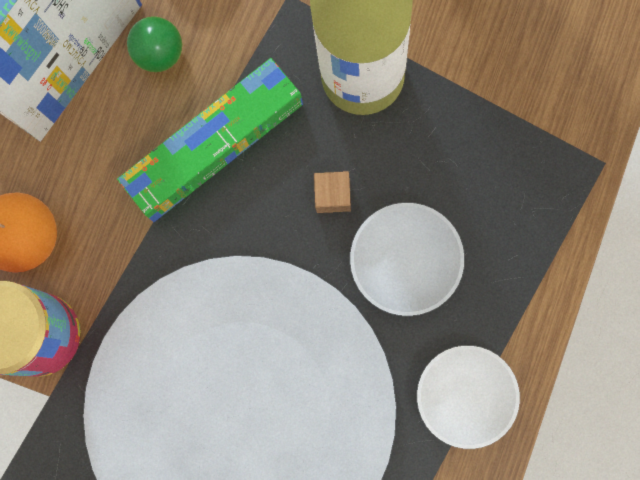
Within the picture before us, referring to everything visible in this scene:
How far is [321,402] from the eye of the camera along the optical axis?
0.916 m

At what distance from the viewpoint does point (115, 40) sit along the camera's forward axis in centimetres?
97.7

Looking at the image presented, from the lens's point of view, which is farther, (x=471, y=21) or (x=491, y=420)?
(x=471, y=21)

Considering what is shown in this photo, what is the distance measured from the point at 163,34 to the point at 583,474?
1085mm

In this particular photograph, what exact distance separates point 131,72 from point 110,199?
0.394 feet

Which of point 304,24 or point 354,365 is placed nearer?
point 354,365

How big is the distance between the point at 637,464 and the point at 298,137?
0.998m

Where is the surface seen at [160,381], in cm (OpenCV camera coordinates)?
(-14.0, 12.4, 92.5)

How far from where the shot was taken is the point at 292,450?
0.911 meters

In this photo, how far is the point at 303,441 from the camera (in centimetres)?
91.2

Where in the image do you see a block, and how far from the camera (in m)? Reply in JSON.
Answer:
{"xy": [332, 192], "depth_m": 0.916}

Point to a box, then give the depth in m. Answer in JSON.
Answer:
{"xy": [211, 140], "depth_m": 0.920}

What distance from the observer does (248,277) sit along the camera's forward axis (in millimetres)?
924

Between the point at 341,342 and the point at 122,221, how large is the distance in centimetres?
22.7

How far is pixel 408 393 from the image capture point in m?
0.918

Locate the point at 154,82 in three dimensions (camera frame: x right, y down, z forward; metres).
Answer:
(-0.152, -0.145, 0.971)

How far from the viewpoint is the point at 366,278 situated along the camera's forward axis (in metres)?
0.919

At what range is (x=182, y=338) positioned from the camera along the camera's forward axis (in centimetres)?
92.8
